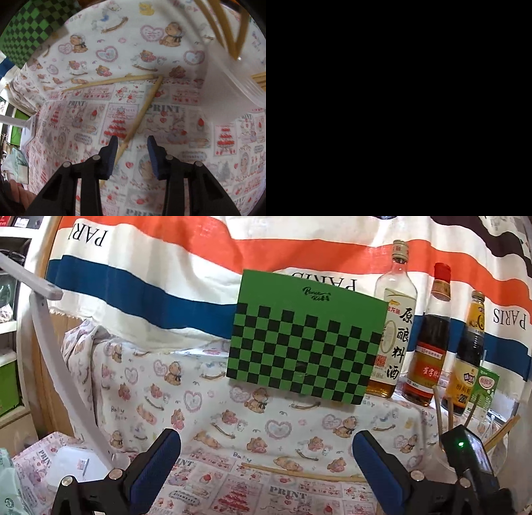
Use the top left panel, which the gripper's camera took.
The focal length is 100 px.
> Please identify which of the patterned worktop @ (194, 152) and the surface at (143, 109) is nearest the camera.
The patterned worktop @ (194, 152)
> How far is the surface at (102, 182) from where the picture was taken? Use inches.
About 4.8 in
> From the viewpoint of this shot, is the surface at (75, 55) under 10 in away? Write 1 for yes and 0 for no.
1
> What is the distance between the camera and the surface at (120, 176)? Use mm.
About 121 mm
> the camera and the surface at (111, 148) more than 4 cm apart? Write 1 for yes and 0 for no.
1
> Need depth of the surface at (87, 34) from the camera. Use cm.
About 9.6 cm
